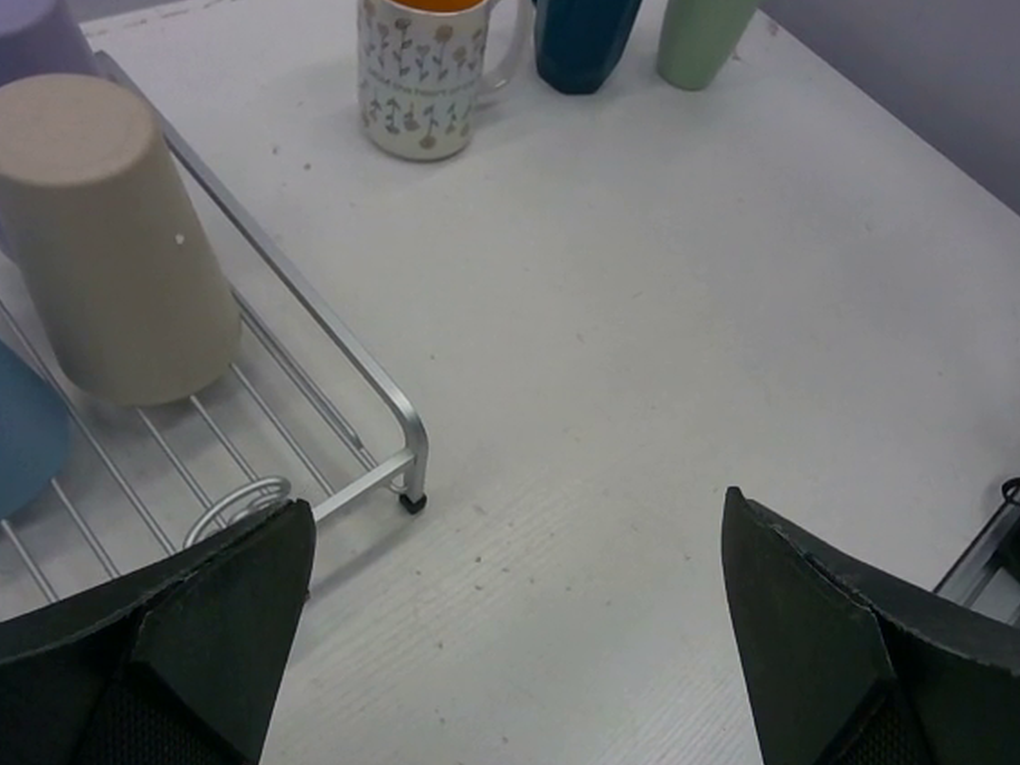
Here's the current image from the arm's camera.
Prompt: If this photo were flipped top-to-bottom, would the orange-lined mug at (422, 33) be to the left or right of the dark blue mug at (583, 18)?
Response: left

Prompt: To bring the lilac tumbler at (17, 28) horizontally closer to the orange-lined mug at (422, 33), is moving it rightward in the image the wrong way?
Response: no

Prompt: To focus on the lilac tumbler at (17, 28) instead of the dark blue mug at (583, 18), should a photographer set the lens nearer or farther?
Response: nearer

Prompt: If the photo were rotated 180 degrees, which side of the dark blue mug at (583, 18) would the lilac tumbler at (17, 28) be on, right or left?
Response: right

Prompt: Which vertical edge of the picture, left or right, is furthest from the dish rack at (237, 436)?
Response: right

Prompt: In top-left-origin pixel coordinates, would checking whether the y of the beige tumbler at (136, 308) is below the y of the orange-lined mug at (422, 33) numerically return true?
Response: no

